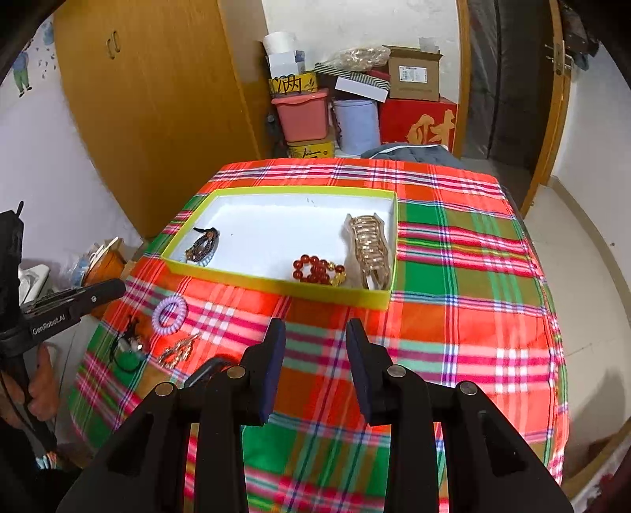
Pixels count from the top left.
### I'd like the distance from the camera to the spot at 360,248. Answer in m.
0.211 metres

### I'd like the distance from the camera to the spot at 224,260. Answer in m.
0.290 metres

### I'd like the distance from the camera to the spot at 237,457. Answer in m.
0.045 metres

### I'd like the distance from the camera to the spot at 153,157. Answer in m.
0.717 metres

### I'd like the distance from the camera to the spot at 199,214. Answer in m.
0.334 metres

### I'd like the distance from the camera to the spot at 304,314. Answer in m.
0.229 metres

